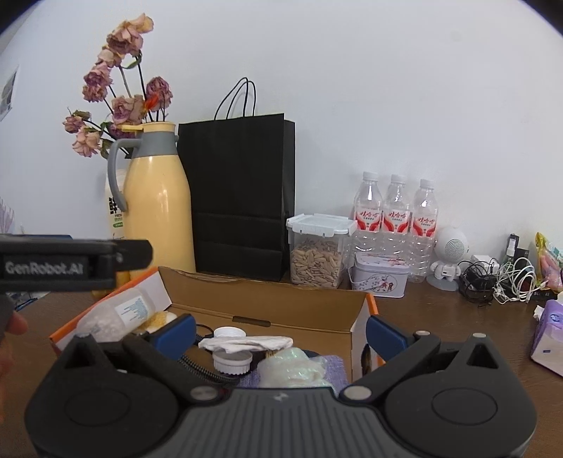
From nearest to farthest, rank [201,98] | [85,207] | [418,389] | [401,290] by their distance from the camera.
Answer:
[418,389], [401,290], [201,98], [85,207]

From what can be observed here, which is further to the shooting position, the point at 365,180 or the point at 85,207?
the point at 85,207

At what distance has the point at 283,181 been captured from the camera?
46.9 cm

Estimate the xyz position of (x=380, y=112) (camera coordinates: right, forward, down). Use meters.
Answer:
(0.216, 0.485, -0.309)

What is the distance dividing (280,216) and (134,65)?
1.333 ft

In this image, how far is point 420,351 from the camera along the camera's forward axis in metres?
0.07

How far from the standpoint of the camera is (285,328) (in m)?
0.37

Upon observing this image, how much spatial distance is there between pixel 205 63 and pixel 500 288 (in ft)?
3.00

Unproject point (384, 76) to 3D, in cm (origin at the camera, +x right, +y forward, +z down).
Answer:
(22.7, 45.4, -39.5)

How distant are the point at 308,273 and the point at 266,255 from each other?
0.09 m

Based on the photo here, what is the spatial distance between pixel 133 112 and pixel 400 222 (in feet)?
1.95

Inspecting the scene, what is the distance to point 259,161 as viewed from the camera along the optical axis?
1.544ft

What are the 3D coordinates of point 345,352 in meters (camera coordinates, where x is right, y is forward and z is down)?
(0.082, 0.320, 0.129)

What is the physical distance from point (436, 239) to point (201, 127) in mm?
563

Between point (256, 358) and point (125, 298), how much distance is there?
0.15 m

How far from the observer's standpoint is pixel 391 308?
0.43 m

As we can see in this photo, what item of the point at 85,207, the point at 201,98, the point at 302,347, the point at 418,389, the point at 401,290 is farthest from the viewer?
the point at 85,207

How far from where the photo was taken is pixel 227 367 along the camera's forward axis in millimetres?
233

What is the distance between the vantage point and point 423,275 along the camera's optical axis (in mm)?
526

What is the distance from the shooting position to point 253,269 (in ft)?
1.76

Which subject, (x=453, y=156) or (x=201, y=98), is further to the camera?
(x=201, y=98)

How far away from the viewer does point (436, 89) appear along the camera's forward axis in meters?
0.43

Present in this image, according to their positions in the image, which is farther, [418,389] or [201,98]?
[201,98]
